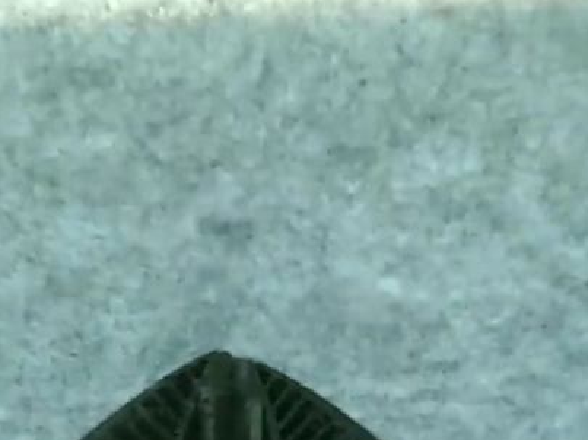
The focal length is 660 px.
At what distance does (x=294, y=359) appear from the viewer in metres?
0.116

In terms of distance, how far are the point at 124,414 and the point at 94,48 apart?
0.063 meters

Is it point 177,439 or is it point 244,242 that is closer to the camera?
point 177,439

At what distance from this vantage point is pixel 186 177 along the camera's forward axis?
116mm

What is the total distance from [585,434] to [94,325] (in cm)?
8.9

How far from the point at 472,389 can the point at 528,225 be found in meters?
0.030

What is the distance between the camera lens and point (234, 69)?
115 millimetres

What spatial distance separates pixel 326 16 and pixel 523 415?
3.06 inches

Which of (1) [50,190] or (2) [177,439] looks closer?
(2) [177,439]

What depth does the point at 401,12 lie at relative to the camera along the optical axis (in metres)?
0.114

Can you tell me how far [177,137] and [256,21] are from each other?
0.024 m

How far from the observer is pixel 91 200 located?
0.383ft

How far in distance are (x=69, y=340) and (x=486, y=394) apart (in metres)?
0.075

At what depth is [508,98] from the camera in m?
0.114

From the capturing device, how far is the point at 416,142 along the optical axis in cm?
11.5

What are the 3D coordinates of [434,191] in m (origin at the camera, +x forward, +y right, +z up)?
(0.115, 0.024, 0.005)

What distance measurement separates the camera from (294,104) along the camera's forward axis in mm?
115

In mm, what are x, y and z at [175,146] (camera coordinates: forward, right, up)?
(116, -21, 13)

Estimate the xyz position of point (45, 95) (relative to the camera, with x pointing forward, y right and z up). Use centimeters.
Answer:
(11.7, -4.4, 2.2)

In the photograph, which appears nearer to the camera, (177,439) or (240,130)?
(177,439)

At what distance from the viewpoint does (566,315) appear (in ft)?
0.376
